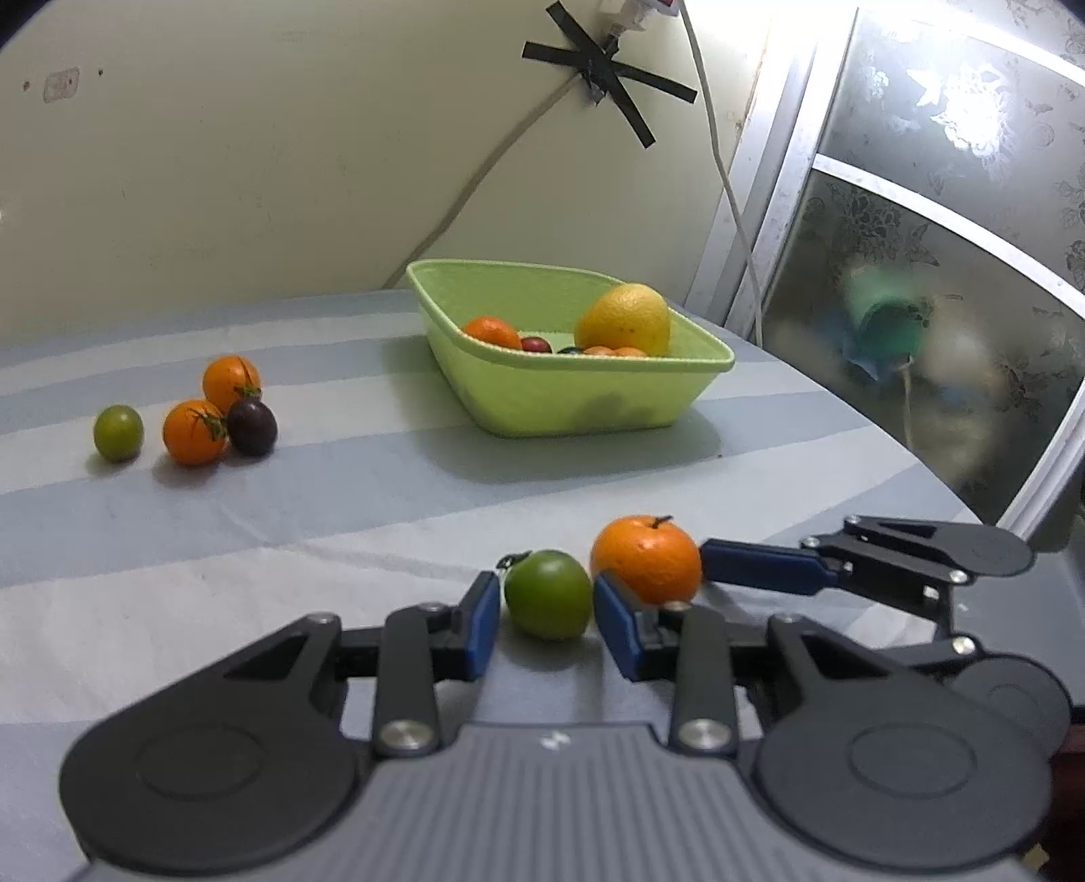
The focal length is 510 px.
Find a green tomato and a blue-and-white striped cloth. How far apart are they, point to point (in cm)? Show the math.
Green tomato: at (548, 589), depth ≈ 15.0 cm
Blue-and-white striped cloth: at (137, 574), depth ≈ 13.3 cm
Gap in the image plane ≈ 14.8 cm
Depth gap = 15.0 − 13.3 = 1.7 cm
Total distance = √(gap in the image plane² + depth gap²) = √(14.8² + 1.7²) = 14.9 cm
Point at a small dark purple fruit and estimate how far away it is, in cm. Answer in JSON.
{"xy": [250, 420], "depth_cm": 19.0}
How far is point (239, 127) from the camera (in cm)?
26.8
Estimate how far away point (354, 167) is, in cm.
34.8
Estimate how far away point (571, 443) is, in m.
0.264
